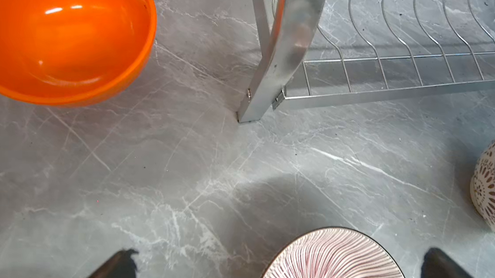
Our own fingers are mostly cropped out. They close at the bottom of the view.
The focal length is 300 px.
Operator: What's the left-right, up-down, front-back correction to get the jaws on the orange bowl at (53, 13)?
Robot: 16.5 cm to the left, 4.2 cm up and 15.6 cm forward
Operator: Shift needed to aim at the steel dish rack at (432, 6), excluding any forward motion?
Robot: 18.8 cm to the right and 1.7 cm up
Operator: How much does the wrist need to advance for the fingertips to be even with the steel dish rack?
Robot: around 31.2 cm
